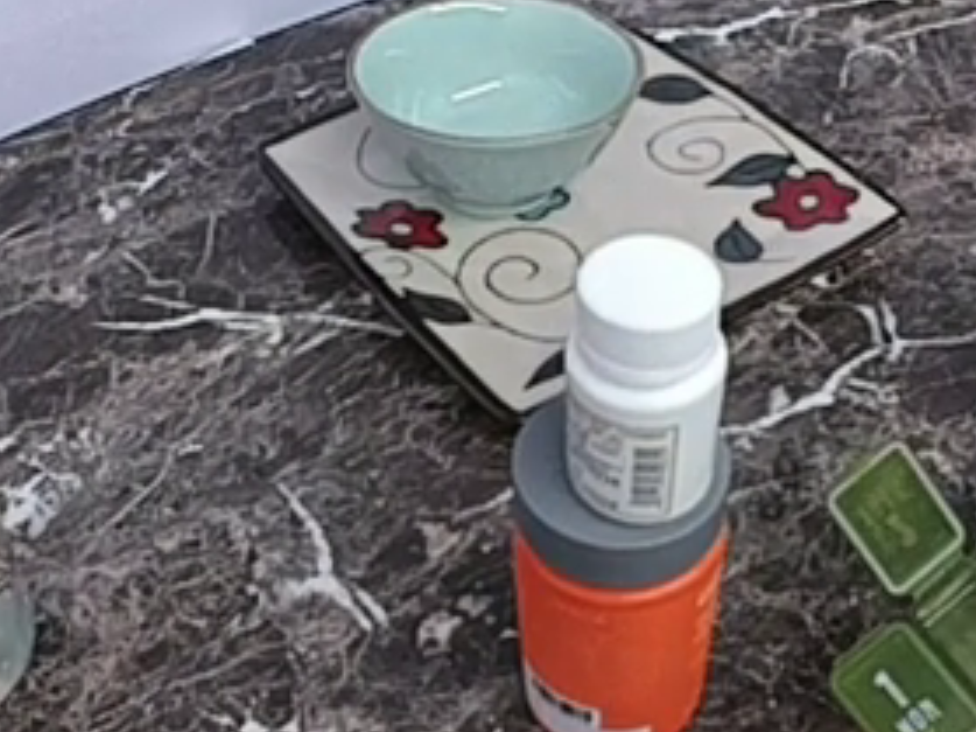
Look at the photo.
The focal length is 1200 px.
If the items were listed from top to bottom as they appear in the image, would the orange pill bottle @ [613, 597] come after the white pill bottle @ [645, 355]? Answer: Yes.
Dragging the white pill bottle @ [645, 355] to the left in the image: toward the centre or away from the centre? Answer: Toward the centre.
